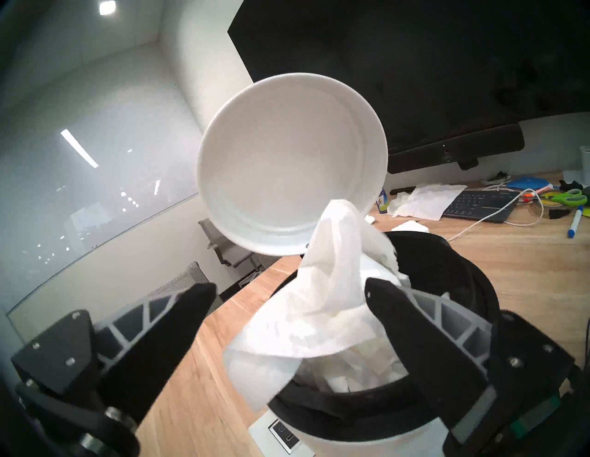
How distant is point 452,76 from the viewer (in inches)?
20.75

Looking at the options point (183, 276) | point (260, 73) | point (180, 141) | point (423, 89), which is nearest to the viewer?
point (423, 89)

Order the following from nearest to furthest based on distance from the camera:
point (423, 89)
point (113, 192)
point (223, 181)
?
point (223, 181) → point (423, 89) → point (113, 192)

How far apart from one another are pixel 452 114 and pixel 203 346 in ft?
3.25

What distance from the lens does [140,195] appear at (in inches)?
80.58

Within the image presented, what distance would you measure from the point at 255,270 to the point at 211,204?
93.96 inches

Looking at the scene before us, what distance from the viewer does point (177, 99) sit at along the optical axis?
221.5cm

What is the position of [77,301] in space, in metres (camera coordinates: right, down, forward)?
(-2.020, 0.696, 1.705)

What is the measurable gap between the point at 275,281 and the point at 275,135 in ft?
2.13

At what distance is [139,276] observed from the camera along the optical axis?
6.661 feet

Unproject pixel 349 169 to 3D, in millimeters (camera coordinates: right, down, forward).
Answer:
(57, -59, 227)

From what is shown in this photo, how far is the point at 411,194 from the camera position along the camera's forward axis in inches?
36.51

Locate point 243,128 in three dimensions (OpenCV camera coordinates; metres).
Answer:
(-0.040, -0.077, 0.172)

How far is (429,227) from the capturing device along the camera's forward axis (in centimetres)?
63.7

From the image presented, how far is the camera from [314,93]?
0.541ft

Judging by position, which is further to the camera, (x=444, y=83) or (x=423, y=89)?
(x=423, y=89)

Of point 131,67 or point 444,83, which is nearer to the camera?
point 444,83

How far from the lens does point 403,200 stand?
889 millimetres

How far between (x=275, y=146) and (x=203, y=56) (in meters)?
2.02

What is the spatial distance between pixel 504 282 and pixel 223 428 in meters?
0.57

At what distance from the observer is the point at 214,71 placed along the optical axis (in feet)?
5.25

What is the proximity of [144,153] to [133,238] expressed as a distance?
0.85 m

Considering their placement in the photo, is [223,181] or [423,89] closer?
[223,181]
